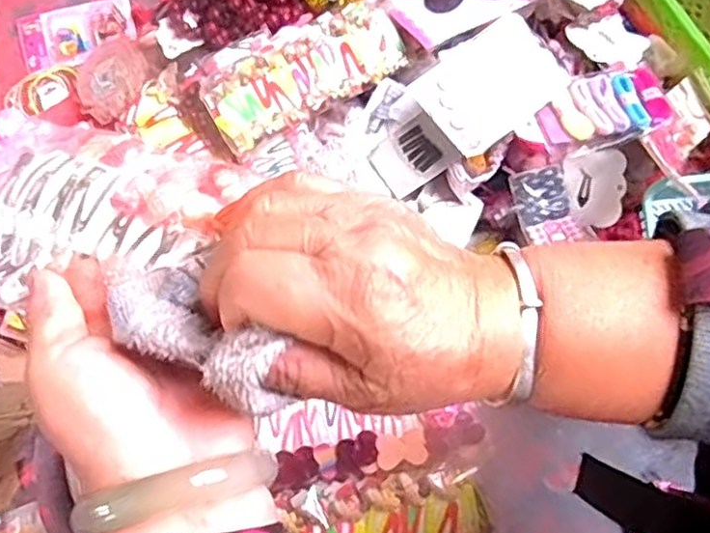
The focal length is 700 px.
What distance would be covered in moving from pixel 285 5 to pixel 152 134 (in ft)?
0.714

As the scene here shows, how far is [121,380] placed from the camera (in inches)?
10.15

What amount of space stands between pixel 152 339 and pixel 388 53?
57.1 centimetres

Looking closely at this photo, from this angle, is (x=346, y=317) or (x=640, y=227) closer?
(x=346, y=317)

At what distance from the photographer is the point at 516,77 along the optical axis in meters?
0.722

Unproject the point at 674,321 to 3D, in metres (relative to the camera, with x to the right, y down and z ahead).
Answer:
(0.116, 0.020, 0.260)

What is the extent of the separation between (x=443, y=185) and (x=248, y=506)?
1.772 ft

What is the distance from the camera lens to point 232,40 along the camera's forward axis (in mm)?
789

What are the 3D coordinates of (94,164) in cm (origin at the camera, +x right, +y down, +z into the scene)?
(-12.6, -4.9, 33.2)

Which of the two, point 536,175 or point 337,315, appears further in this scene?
point 536,175

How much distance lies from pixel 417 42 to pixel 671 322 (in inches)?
21.78

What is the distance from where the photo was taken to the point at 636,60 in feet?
2.412

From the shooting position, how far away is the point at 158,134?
754mm

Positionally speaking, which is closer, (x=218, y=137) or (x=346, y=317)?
(x=346, y=317)

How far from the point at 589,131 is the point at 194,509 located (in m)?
0.582

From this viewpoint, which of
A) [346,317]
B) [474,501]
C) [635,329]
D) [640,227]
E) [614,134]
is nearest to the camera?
[346,317]

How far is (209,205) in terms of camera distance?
0.990 feet

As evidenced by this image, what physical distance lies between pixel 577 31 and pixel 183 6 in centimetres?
44.8

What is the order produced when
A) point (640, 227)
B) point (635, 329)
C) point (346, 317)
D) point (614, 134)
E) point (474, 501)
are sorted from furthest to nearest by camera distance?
point (640, 227)
point (614, 134)
point (474, 501)
point (635, 329)
point (346, 317)

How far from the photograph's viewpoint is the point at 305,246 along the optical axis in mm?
239

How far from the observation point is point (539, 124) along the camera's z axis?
710 millimetres

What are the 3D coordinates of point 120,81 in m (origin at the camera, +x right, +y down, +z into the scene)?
(-0.276, -0.217, 0.803)

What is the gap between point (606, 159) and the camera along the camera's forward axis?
73.2 centimetres
